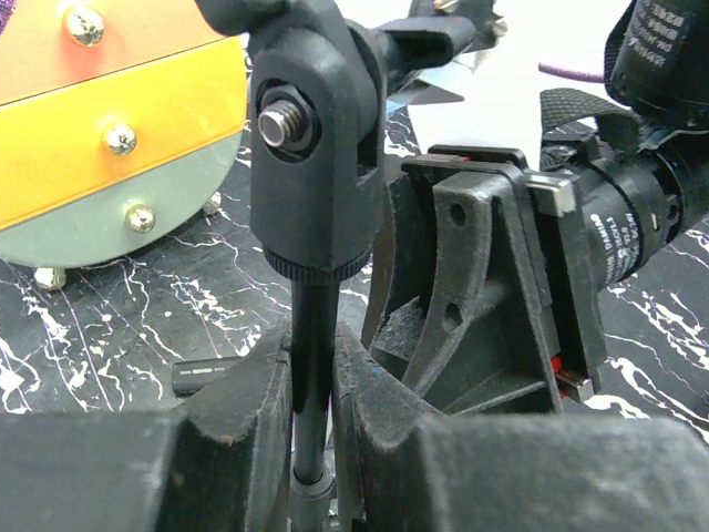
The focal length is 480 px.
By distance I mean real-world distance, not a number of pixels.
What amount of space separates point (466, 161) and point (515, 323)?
0.055 metres

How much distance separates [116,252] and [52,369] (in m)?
0.103

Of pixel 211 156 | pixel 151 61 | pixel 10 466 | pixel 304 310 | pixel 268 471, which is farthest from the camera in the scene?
pixel 211 156

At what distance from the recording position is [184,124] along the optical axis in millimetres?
353

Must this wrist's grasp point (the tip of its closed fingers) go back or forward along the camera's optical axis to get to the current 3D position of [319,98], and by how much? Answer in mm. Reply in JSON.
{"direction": "back", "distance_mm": 76}

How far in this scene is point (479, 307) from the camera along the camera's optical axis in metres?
0.151

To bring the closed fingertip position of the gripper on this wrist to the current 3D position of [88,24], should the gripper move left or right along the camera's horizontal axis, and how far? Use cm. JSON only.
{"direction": "left", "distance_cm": 13.6}

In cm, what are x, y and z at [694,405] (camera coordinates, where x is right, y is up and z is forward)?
(27.3, -11.2, 40.1)

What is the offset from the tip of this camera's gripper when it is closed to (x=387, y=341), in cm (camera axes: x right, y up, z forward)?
(2.6, -1.1, 4.1)

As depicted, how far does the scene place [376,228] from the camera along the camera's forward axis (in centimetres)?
9.3

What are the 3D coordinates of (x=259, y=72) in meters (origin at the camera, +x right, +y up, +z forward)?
(-0.015, 0.030, 0.074)

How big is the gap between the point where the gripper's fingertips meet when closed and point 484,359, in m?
0.061

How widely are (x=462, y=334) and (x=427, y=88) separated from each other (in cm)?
8.3

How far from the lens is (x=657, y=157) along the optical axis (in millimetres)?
185

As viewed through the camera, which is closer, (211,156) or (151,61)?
(151,61)

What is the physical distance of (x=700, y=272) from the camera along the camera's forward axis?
1.646ft

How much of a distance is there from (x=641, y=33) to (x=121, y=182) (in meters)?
0.323

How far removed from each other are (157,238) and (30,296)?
11.3 centimetres

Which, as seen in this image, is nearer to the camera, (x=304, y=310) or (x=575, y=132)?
(x=304, y=310)

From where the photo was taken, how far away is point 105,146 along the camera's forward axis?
31.7 centimetres

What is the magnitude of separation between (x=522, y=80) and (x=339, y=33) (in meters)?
0.099

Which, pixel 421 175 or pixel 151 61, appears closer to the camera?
pixel 421 175

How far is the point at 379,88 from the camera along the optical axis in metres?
0.081

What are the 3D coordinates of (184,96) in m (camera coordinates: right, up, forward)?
(-0.123, 0.123, 0.339)

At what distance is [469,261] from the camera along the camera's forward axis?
0.145 meters

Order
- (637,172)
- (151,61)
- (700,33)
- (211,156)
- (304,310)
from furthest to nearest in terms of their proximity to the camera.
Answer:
(211,156)
(151,61)
(637,172)
(700,33)
(304,310)

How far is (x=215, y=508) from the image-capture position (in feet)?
0.159
